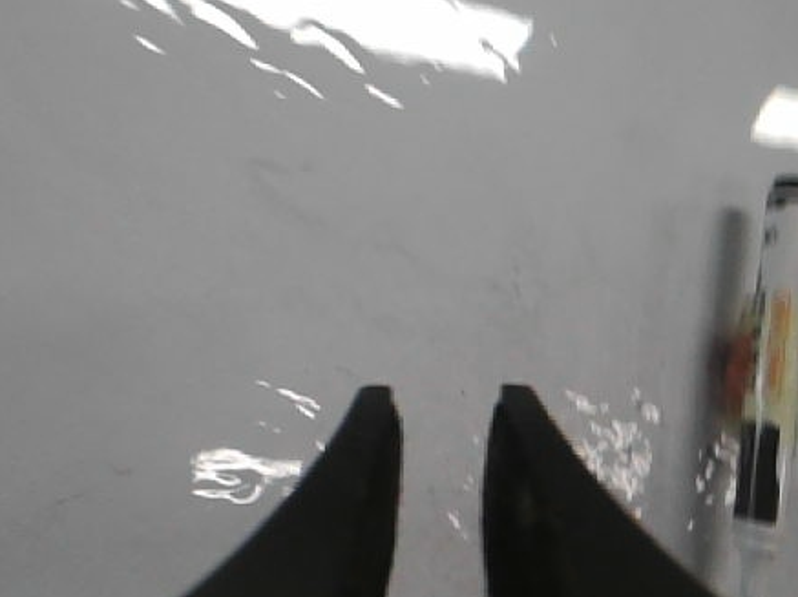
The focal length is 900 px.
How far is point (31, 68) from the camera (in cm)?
19.4
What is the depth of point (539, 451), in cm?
9.4
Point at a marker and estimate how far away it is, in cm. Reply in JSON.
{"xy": [791, 203], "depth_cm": 29.1}
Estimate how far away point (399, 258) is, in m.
0.234
